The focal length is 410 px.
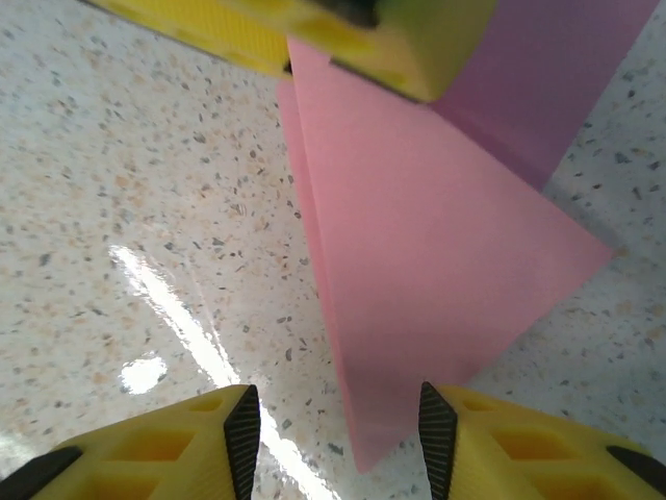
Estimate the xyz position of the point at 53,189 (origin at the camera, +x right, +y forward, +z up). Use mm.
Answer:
(-105, 150, 24)

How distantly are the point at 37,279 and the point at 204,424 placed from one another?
0.118 meters

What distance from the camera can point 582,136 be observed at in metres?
0.130

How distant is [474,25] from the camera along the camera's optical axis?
0.203 ft

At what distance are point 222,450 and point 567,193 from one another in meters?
0.124

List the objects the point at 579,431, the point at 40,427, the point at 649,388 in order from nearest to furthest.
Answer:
the point at 579,431
the point at 649,388
the point at 40,427

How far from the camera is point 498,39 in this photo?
13.4 centimetres

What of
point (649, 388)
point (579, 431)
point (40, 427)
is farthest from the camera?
point (40, 427)

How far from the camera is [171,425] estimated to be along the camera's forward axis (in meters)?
0.071

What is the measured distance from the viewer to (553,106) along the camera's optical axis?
131 mm

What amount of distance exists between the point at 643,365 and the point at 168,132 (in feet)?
0.574

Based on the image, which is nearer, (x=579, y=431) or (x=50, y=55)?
(x=579, y=431)

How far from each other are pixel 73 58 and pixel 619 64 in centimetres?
19.3

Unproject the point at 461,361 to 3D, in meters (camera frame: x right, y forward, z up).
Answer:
(0.040, 0.128, -0.034)

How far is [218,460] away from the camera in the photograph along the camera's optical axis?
0.217 feet

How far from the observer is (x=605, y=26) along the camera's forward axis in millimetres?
131

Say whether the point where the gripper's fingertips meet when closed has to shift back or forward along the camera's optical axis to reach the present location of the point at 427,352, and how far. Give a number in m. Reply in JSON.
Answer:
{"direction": "forward", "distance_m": 0.035}

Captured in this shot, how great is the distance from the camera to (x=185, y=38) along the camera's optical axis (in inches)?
3.47

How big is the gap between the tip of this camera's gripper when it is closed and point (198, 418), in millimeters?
33

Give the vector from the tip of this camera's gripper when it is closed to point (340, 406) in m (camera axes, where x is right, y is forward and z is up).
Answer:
(0.001, 0.040, -0.015)

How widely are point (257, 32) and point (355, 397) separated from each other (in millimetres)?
106

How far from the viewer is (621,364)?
0.124 m

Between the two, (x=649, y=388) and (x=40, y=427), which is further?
(x=40, y=427)

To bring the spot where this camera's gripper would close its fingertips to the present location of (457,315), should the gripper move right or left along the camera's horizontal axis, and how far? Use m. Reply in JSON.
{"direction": "right", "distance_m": 0.036}

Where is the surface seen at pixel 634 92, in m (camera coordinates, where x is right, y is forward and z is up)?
(0.096, 0.129, 0.052)

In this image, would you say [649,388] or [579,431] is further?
[649,388]

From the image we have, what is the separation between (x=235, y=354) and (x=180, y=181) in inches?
2.51
